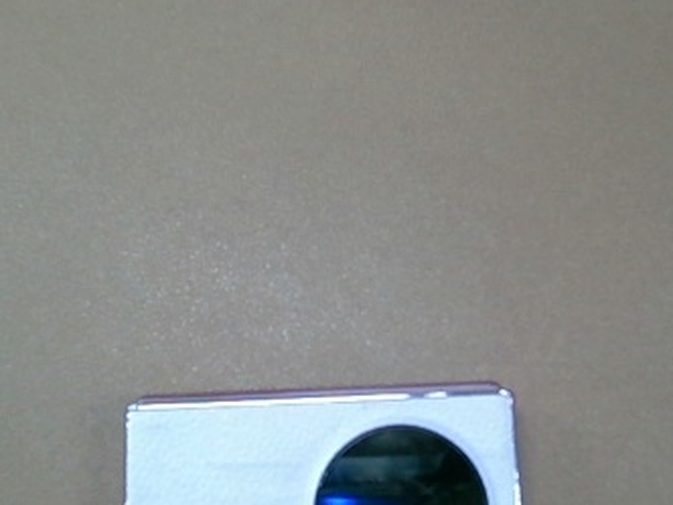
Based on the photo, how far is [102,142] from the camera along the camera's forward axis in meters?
0.186

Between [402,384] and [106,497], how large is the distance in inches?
2.62

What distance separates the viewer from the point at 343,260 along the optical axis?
0.175 m

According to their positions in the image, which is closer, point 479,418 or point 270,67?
point 479,418

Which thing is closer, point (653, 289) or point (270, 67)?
point (653, 289)

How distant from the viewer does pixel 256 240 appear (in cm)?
17.7

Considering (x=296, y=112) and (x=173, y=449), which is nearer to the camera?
(x=173, y=449)

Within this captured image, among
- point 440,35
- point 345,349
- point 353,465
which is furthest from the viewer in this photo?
point 440,35

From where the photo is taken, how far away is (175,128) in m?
0.186

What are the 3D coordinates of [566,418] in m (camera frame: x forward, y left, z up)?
(0.162, -0.049, -0.035)

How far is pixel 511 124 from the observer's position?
0.182 meters

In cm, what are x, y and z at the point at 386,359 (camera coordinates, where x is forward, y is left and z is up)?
(16.8, -1.1, -2.3)

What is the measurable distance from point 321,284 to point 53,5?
0.319ft

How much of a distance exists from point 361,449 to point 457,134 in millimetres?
76

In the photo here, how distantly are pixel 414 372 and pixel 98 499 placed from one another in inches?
2.82

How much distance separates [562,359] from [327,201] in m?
0.062

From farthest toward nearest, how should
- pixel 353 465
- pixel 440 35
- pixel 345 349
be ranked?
pixel 440 35, pixel 345 349, pixel 353 465

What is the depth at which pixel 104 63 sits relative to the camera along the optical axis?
0.630 feet

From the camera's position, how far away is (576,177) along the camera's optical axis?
0.177 m

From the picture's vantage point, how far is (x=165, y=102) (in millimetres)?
188

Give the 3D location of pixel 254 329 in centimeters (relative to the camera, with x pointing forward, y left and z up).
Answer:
(17.1, 1.8, -1.7)

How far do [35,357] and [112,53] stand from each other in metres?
0.074

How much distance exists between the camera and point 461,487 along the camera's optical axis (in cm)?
14.8
